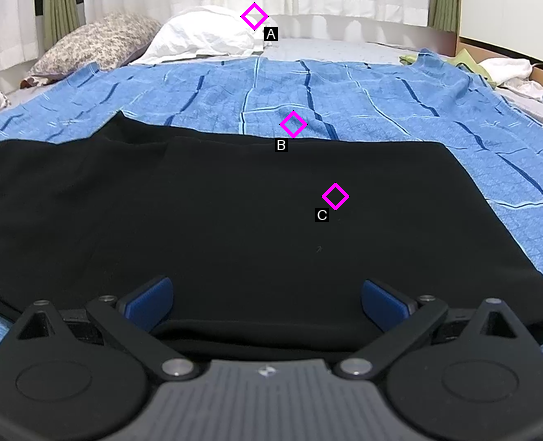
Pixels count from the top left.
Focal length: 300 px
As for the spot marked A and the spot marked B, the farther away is the spot marked A.
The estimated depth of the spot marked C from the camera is 209 mm.
